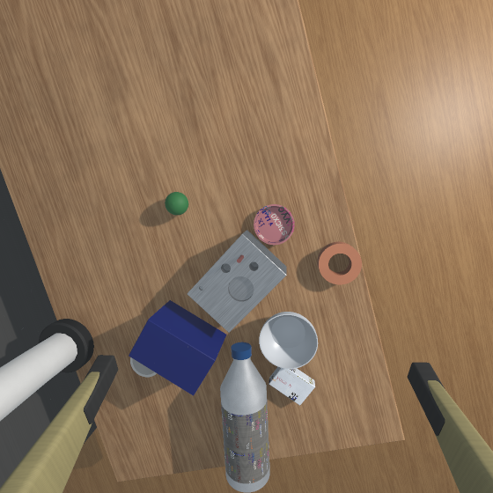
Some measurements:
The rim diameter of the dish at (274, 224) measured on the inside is 5.4cm.
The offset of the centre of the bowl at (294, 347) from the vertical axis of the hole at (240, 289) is 10.5cm.
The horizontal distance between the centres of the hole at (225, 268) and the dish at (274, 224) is 8.5cm.
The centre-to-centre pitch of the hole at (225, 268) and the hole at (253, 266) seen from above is 3.9cm.
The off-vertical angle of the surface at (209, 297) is 90 deg.
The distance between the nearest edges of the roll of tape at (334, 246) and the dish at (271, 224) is 5.0cm.
